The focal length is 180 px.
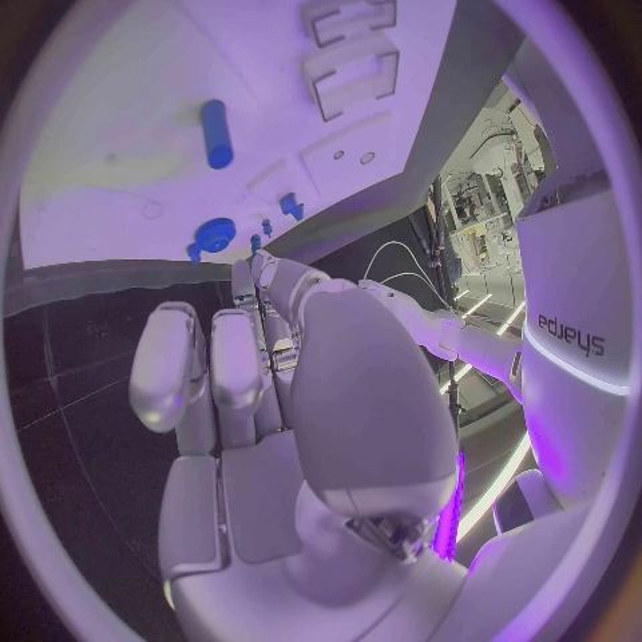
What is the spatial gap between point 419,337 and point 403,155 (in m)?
0.323

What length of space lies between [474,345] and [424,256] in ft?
1.350

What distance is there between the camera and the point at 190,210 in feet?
0.547

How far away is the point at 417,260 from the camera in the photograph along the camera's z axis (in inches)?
26.44

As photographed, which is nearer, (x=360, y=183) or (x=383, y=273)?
(x=360, y=183)

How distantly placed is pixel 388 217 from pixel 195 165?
1.933 feet

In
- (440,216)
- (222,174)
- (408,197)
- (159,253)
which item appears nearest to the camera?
(222,174)

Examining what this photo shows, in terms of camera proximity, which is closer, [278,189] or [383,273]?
[278,189]

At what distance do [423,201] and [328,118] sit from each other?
0.586 metres

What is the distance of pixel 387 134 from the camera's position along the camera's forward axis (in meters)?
0.170

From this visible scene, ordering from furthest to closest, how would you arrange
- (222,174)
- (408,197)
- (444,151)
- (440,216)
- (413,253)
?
(413,253) → (440,216) → (408,197) → (444,151) → (222,174)

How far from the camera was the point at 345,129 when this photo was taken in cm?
14.7

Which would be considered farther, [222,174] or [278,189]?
[278,189]

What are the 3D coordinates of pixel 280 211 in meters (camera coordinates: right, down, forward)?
(-0.054, -0.139, 0.267)

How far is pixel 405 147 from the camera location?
0.675 ft

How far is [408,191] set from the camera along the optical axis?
387 mm

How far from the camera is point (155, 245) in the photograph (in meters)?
0.177

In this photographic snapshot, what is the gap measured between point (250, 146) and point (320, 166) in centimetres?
9.6

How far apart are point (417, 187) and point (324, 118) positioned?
1.311 feet

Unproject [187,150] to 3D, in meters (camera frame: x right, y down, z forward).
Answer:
(-0.104, -0.112, 0.101)

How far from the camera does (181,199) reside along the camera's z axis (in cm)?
14.4

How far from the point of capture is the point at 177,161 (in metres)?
0.103

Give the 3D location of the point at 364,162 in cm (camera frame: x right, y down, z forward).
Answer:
(7.2, -18.0, 21.4)
